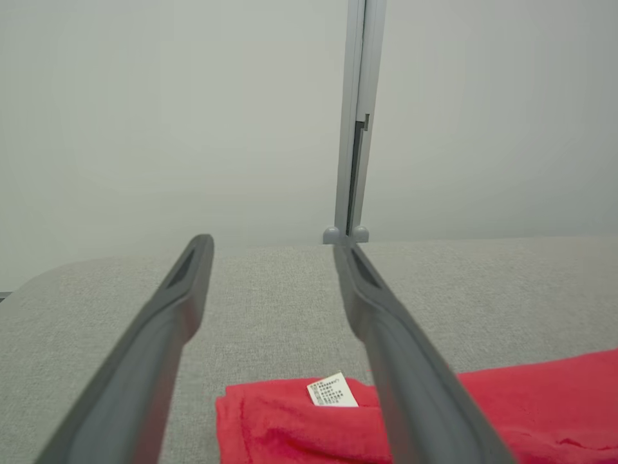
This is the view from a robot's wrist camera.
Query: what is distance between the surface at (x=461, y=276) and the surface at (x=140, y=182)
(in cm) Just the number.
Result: 66.9
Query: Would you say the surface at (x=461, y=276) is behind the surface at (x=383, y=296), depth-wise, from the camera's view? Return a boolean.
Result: true
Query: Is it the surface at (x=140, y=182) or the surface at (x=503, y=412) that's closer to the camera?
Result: surface at (x=503, y=412)
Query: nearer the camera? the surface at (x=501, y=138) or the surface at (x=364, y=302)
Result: surface at (x=364, y=302)
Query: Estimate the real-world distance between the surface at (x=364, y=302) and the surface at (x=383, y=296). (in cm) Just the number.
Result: 0.5
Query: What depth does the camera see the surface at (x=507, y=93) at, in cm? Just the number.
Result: 66.6
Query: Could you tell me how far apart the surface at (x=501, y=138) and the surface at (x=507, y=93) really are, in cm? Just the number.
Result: 9.4
